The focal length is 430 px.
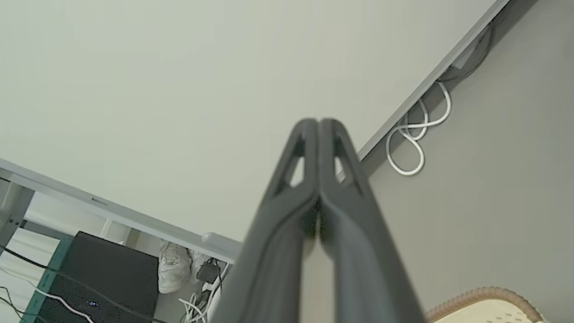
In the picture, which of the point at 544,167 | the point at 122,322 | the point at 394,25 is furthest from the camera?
the point at 122,322

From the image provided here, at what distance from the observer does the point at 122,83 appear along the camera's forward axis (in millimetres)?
793

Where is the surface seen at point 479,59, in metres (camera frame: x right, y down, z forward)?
(0.379, -0.200, 0.786)

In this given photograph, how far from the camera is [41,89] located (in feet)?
2.622

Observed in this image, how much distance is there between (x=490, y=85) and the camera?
742 millimetres

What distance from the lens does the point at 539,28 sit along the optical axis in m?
0.685

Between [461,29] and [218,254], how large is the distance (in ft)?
2.537

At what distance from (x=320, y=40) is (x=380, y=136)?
0.836 feet

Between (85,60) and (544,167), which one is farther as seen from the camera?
(85,60)

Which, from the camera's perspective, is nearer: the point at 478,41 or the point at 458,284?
the point at 458,284

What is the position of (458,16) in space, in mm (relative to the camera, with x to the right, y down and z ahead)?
(308, -260, 713)

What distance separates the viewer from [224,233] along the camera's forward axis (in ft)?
3.514

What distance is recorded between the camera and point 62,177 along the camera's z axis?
94.0cm

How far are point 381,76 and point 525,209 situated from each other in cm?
34.8

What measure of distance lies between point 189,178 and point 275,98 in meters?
0.279

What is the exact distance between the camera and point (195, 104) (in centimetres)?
82.4

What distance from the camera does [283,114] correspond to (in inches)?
33.22

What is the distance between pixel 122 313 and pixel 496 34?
1967 millimetres

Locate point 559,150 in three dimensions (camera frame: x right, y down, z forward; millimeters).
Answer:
(390, -13, 573)

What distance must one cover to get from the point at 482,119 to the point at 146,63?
615mm

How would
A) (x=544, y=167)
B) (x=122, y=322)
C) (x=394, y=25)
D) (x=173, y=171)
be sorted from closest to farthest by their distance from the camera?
(x=544, y=167)
(x=394, y=25)
(x=173, y=171)
(x=122, y=322)

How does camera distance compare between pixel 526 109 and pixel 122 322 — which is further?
pixel 122 322

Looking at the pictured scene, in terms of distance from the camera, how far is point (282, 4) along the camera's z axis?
697 mm
